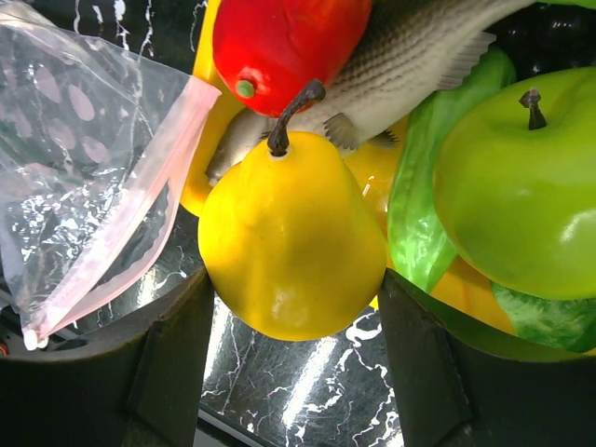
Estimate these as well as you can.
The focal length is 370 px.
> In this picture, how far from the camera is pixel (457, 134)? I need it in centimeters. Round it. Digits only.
13
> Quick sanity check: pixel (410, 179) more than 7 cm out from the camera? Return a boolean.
true
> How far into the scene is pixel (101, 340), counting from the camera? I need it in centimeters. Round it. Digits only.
8
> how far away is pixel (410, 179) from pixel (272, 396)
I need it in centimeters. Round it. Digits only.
26
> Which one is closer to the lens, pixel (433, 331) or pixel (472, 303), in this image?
pixel (433, 331)
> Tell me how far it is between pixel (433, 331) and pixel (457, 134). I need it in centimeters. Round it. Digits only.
8
